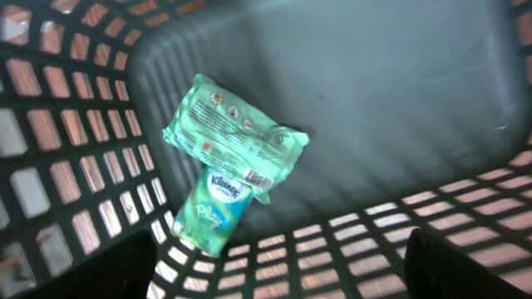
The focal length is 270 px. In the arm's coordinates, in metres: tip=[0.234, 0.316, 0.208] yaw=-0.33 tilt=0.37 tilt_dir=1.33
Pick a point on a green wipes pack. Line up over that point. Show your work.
Green wipes pack: at (235, 132)
Where the gripper would land: (272, 170)
Gap right in the picture ≈ -0.035 m
Gap up in the picture ≈ 0.037 m
Picture right, in the arm's axes = (cos(yaw), sin(yaw)) = (cos(-0.33), sin(-0.33)) = (0.946, -0.324)
Picture up, in the arm's axes = (-sin(yaw), cos(yaw)) = (0.324, 0.946)
Move = gap right · picture right + gap up · picture up = -0.035 · (0.946, -0.324) + 0.037 · (0.324, 0.946) = (-0.021, 0.046) m
New position = tip + move = (0.234, 0.316) + (-0.021, 0.046) = (0.213, 0.362) m
Length of the move = √((-0.021)² + 0.046²) = 0.051 m
Lined up to begin with (within 0.02 m)? 0.051 ≥ 0.02, so no
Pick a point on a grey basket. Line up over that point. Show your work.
Grey basket: at (375, 83)
Where the gripper would land: (272, 170)
Gap right in the picture ≈ 0.102 m
Gap up in the picture ≈ 0.087 m
Picture right, in the arm's axes = (cos(yaw), sin(yaw)) = (cos(-0.33), sin(-0.33)) = (0.946, -0.324)
Picture up, in the arm's axes = (-sin(yaw), cos(yaw)) = (0.324, 0.946)
Move = gap right · picture right + gap up · picture up = 0.102 · (0.946, -0.324) + 0.087 · (0.324, 0.946) = (0.125, 0.049) m
New position = tip + move = (0.234, 0.316) + (0.125, 0.049) = (0.359, 0.365) m
Length of the move = √(0.125² + 0.049²) = 0.134 m
Lined up to begin with (within 0.02 m)? 0.134 ≥ 0.02, so no
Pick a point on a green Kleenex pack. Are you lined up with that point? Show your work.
Green Kleenex pack: at (214, 211)
Where the gripper would land: (272, 170)
Gap right in the picture ≈ -0.054 m
Gap up in the picture ≈ -0.037 m
Picture right, in the arm's axes = (cos(yaw), sin(yaw)) = (cos(-0.33), sin(-0.33)) = (0.946, -0.324)
Picture up, in the arm's axes = (-sin(yaw), cos(yaw)) = (0.324, 0.946)
Move = gap right · picture right + gap up · picture up = -0.054 · (0.946, -0.324) + (-0.037) · (0.324, 0.946) = (-0.063, -0.018) m
New position = tip + move = (0.234, 0.316) + (-0.063, -0.018) = (0.171, 0.298) m
Length of the move = √((-0.063)² + (-0.018)²) = 0.066 m
Lined up (within 0.02 m)? 0.066 ≥ 0.02, so no
